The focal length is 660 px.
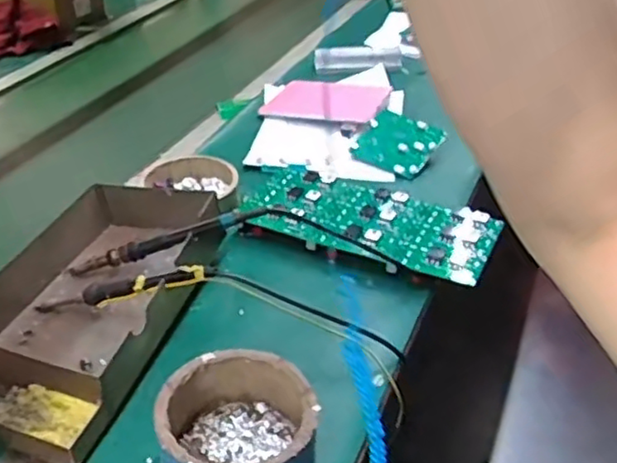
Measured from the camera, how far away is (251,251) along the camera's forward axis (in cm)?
76.6

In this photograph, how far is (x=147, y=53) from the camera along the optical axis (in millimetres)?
1741

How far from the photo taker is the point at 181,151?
3.260ft

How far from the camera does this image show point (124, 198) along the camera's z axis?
2.561ft

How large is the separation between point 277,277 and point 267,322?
0.09 meters

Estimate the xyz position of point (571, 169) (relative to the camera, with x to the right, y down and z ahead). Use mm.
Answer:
(105, -25, 276)

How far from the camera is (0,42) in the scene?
1.34 metres

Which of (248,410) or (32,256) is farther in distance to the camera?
(32,256)

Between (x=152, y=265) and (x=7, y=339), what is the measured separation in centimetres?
16.9

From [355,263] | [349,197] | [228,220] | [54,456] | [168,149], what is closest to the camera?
[54,456]

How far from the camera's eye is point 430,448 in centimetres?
141.3

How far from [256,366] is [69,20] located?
1.23 meters

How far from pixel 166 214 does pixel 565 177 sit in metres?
0.57

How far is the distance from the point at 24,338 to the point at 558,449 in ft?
3.64

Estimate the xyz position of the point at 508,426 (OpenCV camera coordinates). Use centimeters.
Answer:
(41.6, 40.8, 139.5)

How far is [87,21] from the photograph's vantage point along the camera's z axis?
1525 millimetres

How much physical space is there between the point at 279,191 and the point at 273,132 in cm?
22.5

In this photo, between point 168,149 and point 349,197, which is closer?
point 349,197

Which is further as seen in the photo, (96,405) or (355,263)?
(355,263)

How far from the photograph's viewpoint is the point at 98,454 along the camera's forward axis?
541 millimetres

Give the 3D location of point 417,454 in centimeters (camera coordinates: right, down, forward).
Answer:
(23.2, 47.7, 141.4)

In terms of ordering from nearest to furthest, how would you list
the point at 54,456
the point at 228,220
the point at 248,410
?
1. the point at 54,456
2. the point at 248,410
3. the point at 228,220

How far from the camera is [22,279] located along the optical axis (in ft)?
2.14
